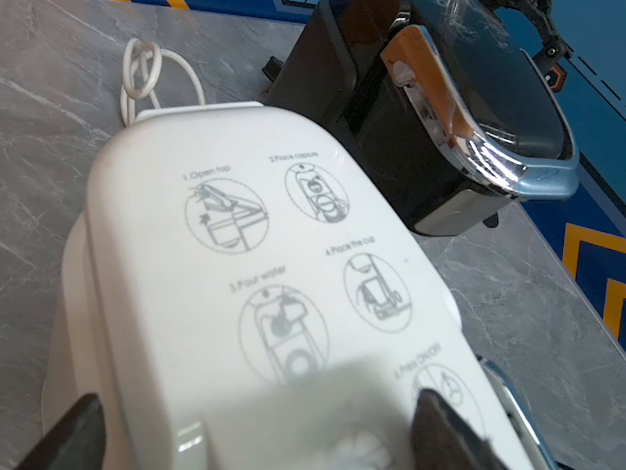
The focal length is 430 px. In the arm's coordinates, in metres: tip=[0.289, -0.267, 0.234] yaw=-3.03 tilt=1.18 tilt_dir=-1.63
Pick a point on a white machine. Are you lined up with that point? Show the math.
White machine: at (258, 323)
Going straight down, the gripper lands at: (260, 414)
Offset right in the image ≈ -0.003 m
Offset up in the image ≈ 0.016 m
Image right, in the arm's axes = (cos(yaw), sin(yaw)) = (cos(-3.03), sin(-3.03)) = (-0.994, -0.111)
Image up, in the arm's axes = (-sin(yaw), cos(yaw)) = (0.111, -0.994)
Move = offset right × image right + offset up × image up = -0.003 × (-0.994, -0.111) + 0.016 × (0.111, -0.994) = (0.005, -0.016) m
Goal = tip + move = (0.289, -0.267) + (0.005, -0.016) = (0.294, -0.283) m
Distance to move = √(0.005² + (-0.016)²) = 0.017 m
Lined up (within 0.02 m)? 0.017 < 0.02, so yes
